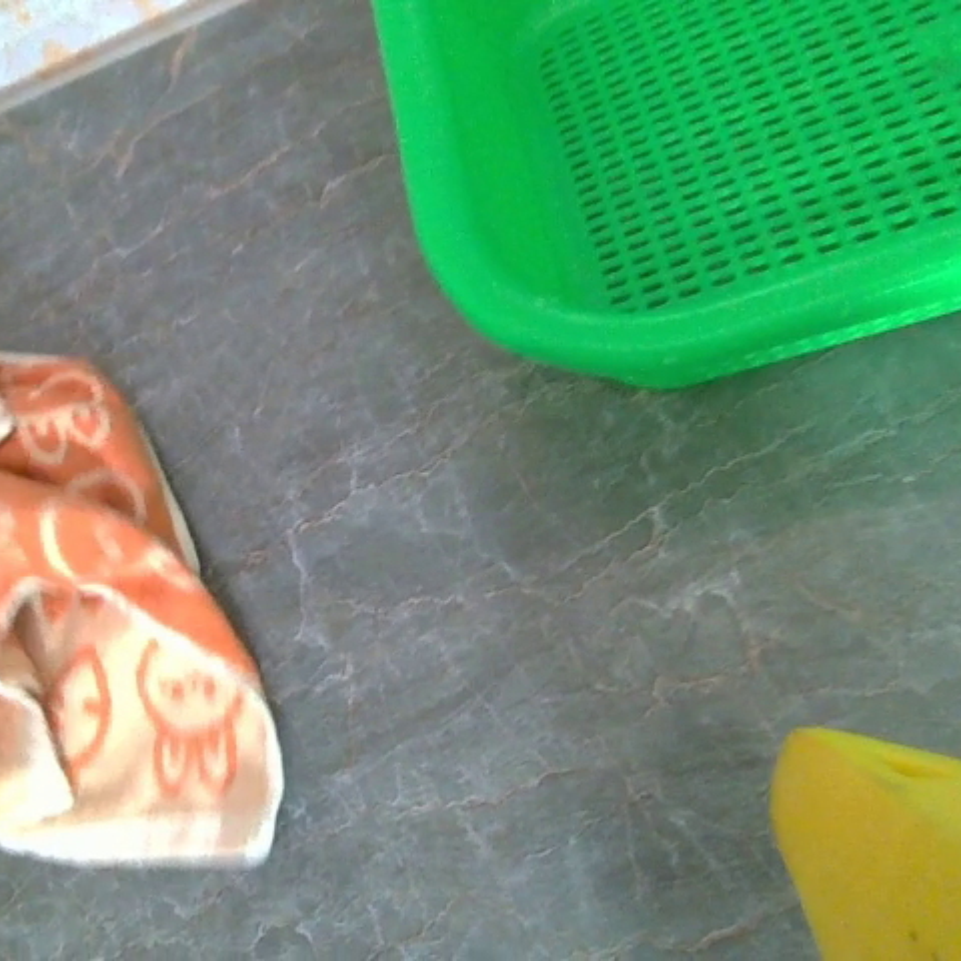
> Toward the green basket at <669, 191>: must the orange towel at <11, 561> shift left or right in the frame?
right
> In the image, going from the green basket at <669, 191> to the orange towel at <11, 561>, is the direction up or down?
down
